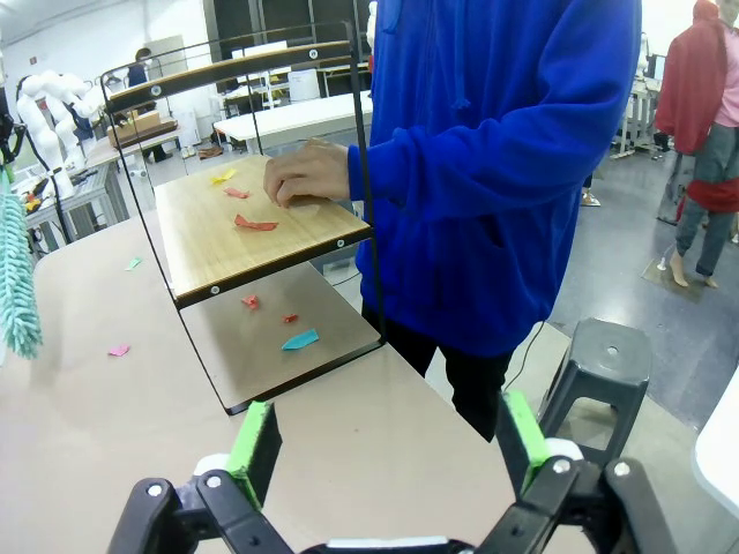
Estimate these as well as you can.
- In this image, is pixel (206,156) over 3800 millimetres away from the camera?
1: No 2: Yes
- 2
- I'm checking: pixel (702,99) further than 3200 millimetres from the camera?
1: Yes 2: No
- 2
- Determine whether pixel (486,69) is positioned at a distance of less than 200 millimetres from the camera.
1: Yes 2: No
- 2
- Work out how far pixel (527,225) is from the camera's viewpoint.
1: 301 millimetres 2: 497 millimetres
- 2
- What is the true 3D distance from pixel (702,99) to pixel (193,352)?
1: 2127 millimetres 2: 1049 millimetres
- 1
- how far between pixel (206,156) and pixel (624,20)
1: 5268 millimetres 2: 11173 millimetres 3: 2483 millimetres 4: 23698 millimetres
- 1
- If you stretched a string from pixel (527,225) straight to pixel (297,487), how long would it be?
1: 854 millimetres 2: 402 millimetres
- 2
